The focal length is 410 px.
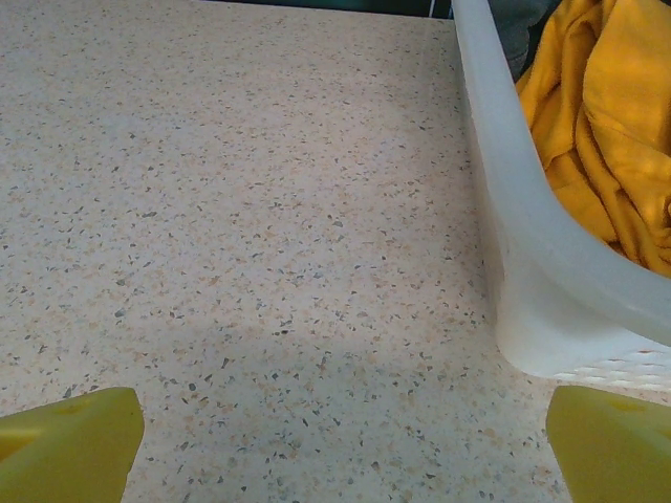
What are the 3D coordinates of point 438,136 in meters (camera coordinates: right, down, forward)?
(0.068, -0.079, 0.273)

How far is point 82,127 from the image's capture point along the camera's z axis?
0.263m

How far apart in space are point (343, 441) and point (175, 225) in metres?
0.137

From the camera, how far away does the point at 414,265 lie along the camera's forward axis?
0.673 ft

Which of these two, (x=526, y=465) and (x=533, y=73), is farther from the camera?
(x=533, y=73)

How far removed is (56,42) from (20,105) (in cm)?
9.1

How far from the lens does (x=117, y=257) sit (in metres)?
0.201

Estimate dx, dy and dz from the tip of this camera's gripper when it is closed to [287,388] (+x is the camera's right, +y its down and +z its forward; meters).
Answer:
(-0.021, 0.019, 0.072)

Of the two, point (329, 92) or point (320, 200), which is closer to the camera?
point (320, 200)

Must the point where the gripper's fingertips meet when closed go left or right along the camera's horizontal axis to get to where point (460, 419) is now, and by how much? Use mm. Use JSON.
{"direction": "right", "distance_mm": 47}

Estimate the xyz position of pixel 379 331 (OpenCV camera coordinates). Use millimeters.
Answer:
(19, 34, 182)

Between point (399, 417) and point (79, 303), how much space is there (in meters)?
0.149

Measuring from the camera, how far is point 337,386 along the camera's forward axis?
16.6 cm

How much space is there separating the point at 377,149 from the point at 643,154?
139mm

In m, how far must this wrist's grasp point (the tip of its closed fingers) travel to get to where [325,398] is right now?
0.074

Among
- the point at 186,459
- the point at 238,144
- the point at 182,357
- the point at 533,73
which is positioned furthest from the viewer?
the point at 238,144

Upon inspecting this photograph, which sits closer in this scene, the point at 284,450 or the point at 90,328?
the point at 284,450

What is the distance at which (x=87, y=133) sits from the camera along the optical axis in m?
0.259

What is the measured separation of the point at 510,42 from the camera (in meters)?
0.223

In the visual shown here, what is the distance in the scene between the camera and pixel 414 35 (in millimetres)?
364

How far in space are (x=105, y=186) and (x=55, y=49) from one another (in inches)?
7.12

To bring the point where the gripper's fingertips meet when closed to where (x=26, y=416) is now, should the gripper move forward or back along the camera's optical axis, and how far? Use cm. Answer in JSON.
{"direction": "back", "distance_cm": 1.7}

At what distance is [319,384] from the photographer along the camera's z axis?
16.6 centimetres

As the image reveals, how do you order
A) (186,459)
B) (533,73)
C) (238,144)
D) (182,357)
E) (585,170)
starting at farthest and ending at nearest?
(238,144), (533,73), (585,170), (182,357), (186,459)

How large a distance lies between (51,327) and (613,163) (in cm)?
26.0

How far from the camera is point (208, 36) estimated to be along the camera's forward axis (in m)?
0.348

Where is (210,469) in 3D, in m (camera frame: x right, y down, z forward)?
(-0.045, 0.076, 0.145)
